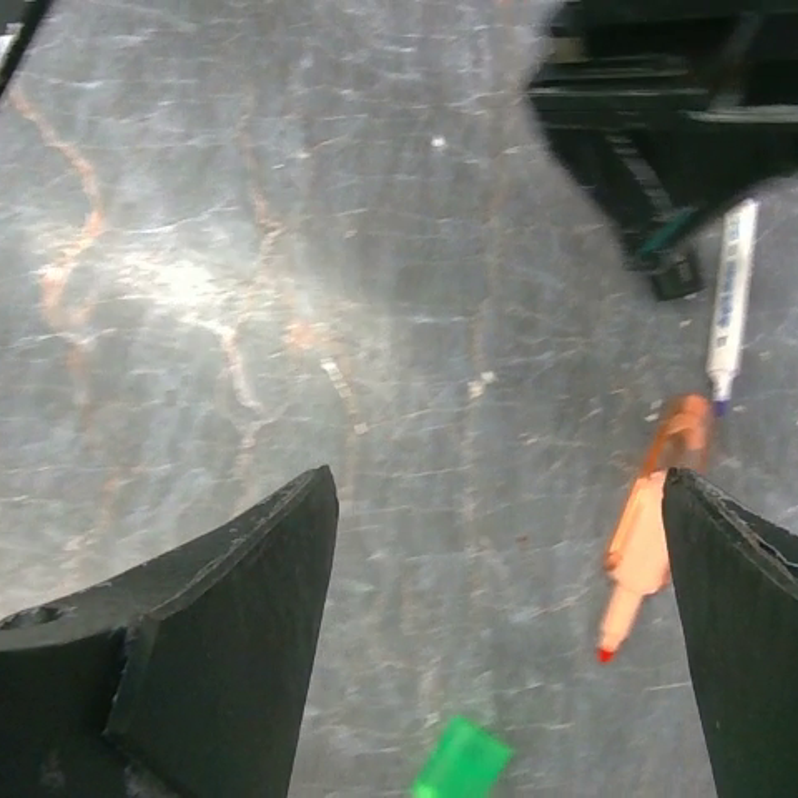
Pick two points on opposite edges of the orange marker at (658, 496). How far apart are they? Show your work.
Actual size ≈ 11.5 cm
Edge pixels: (608, 661), (690, 394)
Size in the image = √((690 - 608)² + (661 - 394)²) = 279 px
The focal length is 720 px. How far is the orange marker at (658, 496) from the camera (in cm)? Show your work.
Distance from the camera = focal length × actual size / size in the image = 720 × 11.5 / 279 = 29.7 cm
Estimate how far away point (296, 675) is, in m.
0.121
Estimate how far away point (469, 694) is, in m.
0.276
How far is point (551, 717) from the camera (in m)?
0.281
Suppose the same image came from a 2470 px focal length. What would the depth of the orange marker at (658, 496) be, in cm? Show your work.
Distance from the camera = focal length × actual size / size in the image = 2470 × 11.5 / 279 = 101.8 cm
